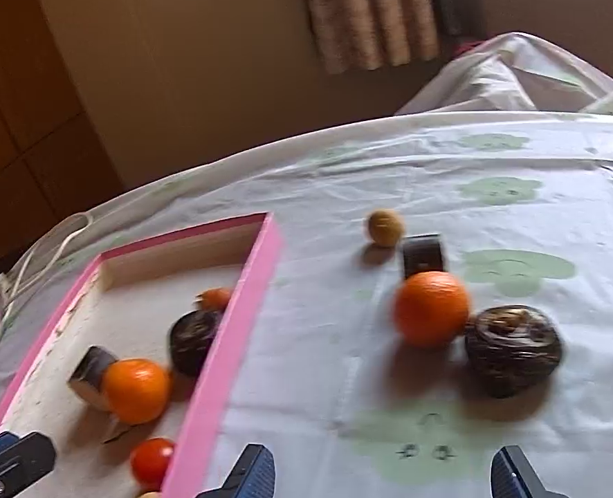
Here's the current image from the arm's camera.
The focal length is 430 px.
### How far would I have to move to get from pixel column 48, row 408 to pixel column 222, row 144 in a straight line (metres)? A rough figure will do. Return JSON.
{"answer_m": 1.35}

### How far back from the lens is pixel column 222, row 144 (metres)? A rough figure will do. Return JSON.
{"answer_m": 1.52}

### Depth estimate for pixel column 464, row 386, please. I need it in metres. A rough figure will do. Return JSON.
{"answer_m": 0.18}

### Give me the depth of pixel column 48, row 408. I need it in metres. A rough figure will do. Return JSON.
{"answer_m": 0.26}

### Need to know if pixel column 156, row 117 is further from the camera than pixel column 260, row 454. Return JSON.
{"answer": true}

